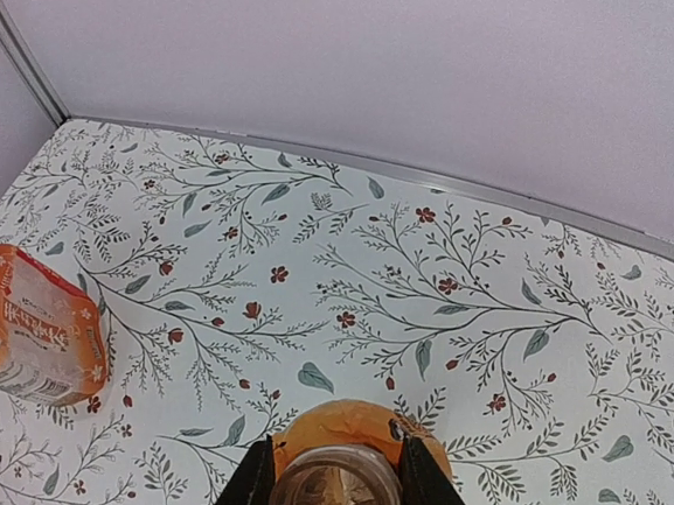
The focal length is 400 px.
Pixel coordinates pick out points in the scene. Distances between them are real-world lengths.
Distance between the spot at (351, 99) and the spot at (322, 189) please
Roughly is fine.
Answer:
9 cm
What distance is the spot at (351, 42) from the camera at? Roughly is fine.
Answer:
31 cm
Looking at this photo, what's the depth of the spot at (73, 85)? Roughly is fine.
Answer:
50 cm
Which one is farther, camera-wise: the spot at (351, 99) or the spot at (437, 79)?
Answer:
the spot at (351, 99)
